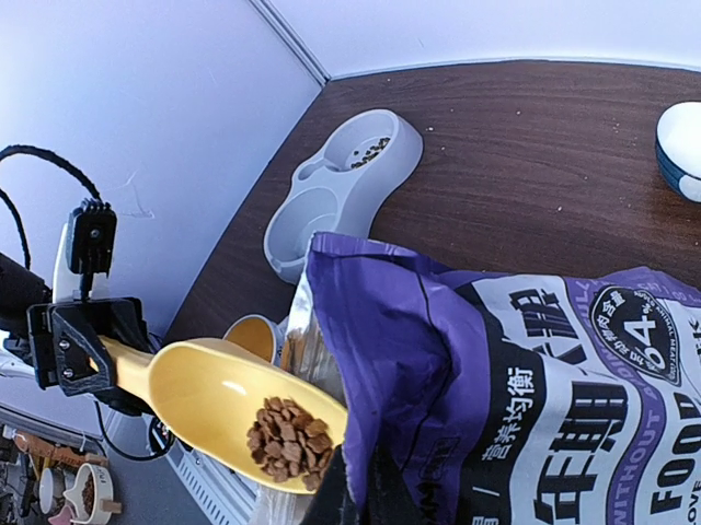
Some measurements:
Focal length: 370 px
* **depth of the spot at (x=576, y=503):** 3.4 inches
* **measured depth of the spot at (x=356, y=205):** 19.2 inches
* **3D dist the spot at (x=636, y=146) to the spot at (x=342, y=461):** 18.3 inches
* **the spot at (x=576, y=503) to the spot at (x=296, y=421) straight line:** 4.3 inches
